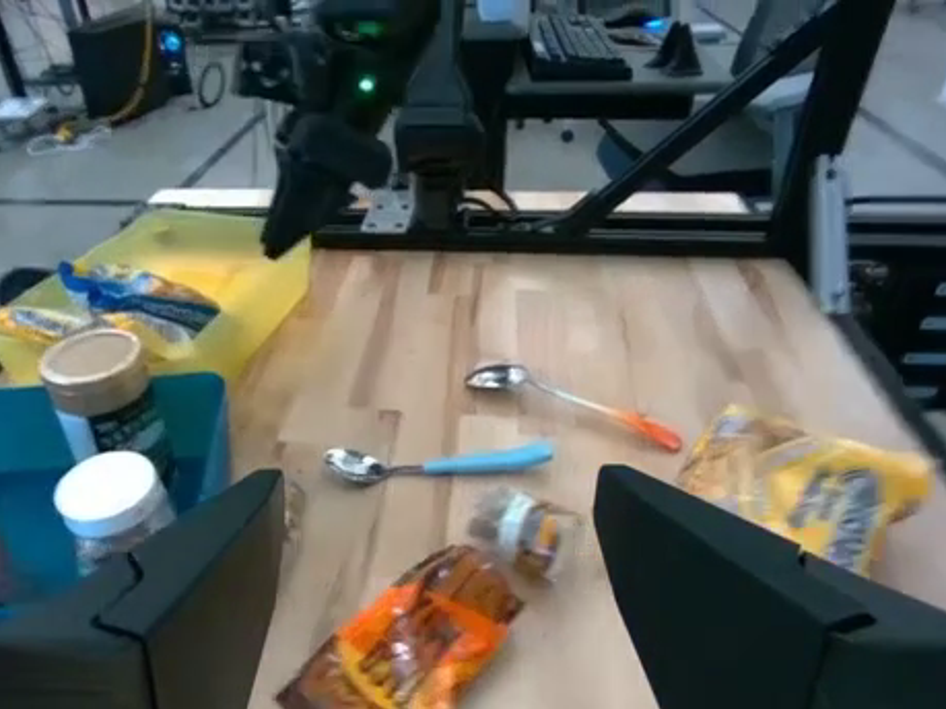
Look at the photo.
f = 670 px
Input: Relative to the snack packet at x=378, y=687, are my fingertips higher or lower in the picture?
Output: higher
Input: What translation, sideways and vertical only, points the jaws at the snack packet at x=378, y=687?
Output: left 12 mm and down 199 mm
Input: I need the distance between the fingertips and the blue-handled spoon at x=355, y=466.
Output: 347 mm
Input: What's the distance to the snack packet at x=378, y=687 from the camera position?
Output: 325 mm
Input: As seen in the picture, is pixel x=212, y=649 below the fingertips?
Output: yes
